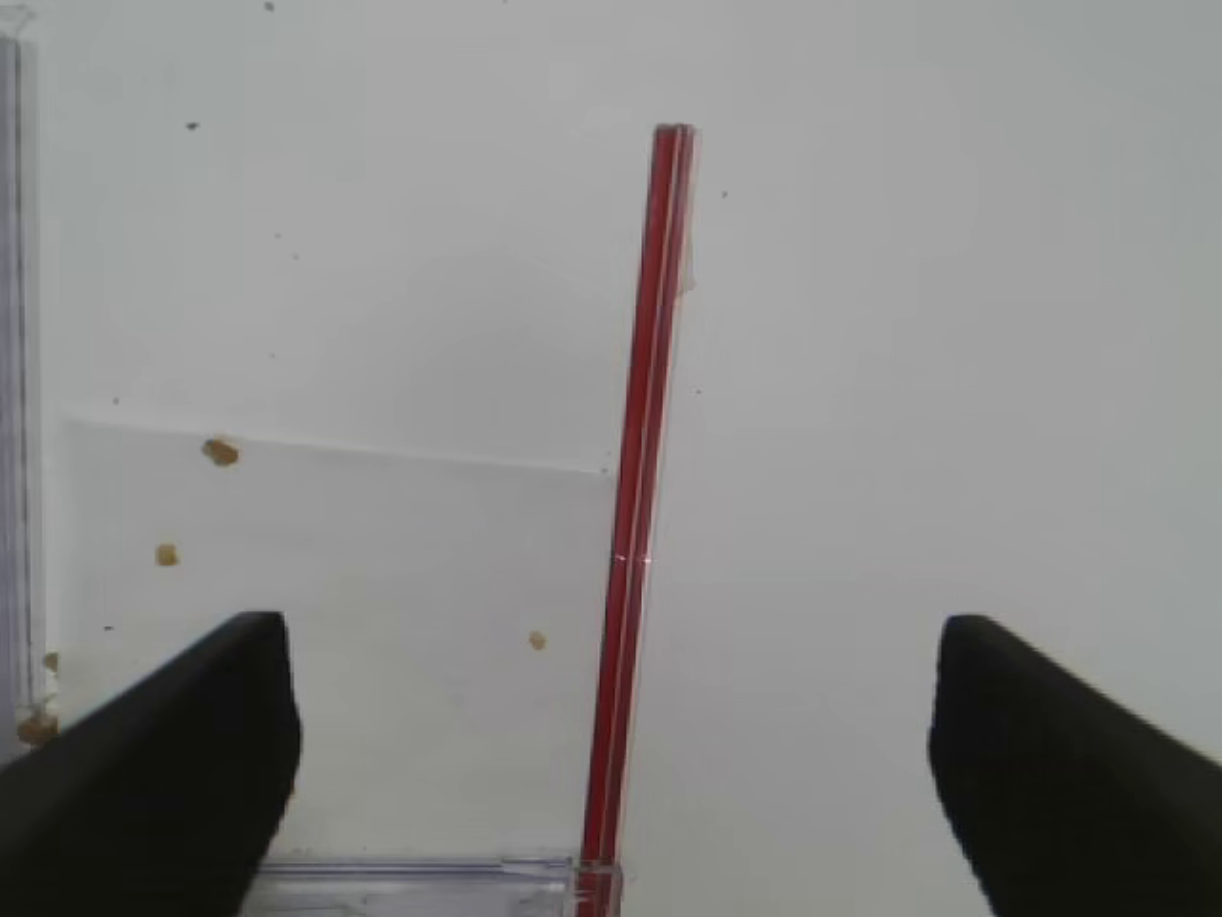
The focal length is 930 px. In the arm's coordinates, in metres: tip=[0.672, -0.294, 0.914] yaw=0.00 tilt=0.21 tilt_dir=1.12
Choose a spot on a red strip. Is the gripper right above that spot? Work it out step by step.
Red strip: at (673, 142)
Spot straight below the gripper: (565, 449)
Gap right in the picture ~ 0.029 m
Gap up in the picture ~ 0.082 m
Picture right, in the arm's axes = (cos(yaw), sin(yaw)) = (cos(0.00), sin(0.00)) = (1.000, 0.000)
Picture up, in the arm's axes = (-sin(yaw), cos(yaw)) = (0.000, 1.000)
Move = gap right * picture right + gap up * picture up = 0.029 * (1.000, 0.000) + 0.082 * (0.000, 1.000) = (0.029, 0.082) m
Goal = tip + move = (0.672, -0.294) + (0.029, 0.082) = (0.701, -0.212) m
Distance to move = sqrt(0.029**2 + 0.082**2) = 0.087 m
Lined up (within 0.02 m)? 0.087 >= 0.02, so no
